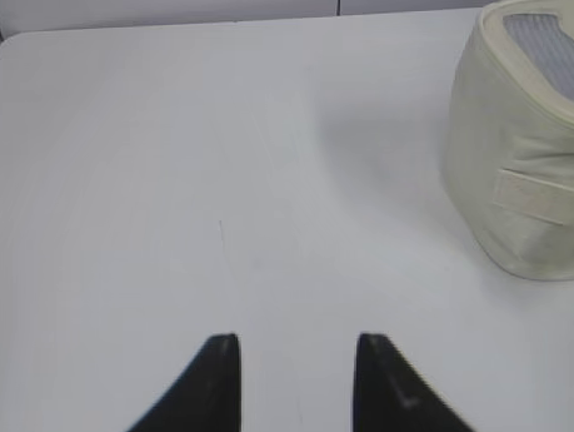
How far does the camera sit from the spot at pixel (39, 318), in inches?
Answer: roughly 17.2 inches
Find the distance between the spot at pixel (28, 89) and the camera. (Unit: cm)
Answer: roughly 63.1 centimetres
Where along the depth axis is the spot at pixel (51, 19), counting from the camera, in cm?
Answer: roughly 71.6 centimetres
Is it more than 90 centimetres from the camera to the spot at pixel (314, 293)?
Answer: no
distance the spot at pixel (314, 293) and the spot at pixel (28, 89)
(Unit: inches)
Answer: roughly 15.2 inches
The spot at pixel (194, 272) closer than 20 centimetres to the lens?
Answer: no
